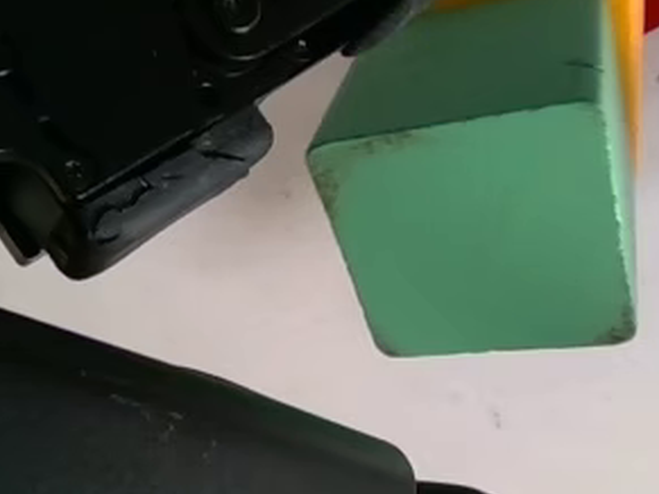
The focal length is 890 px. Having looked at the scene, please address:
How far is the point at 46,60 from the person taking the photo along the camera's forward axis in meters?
0.082

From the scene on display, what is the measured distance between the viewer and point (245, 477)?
0.077m

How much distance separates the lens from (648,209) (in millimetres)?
289

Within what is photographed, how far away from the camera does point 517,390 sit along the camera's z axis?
0.347 m

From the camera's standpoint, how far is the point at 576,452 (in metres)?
0.356

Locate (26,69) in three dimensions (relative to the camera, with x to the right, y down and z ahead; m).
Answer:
(-0.027, -0.016, 0.081)

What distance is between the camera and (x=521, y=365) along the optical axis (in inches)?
13.38

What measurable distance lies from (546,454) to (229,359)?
0.139 m

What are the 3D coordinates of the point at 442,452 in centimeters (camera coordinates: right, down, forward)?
(4.8, 8.7, 37.8)

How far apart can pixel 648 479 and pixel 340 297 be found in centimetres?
14.3

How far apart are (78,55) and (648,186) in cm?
23.7

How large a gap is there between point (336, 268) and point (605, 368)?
107 mm

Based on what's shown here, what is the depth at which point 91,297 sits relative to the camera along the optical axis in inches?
15.35

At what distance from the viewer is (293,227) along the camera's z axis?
13.34 inches

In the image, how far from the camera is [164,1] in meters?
0.089

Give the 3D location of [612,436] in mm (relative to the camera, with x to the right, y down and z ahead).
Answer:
(110, 74, 346)
